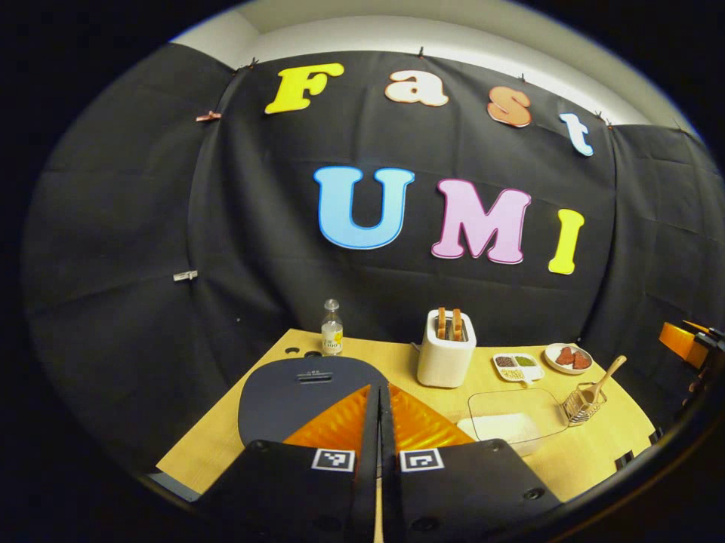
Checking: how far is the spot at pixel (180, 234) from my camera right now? 28.6 in
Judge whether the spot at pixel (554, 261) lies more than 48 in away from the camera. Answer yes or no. no
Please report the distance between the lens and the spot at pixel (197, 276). 31.9 in
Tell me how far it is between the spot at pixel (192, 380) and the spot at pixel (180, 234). 26.5 in
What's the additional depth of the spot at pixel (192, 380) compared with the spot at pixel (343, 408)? 24.2 in
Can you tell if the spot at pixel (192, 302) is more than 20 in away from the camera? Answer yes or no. yes
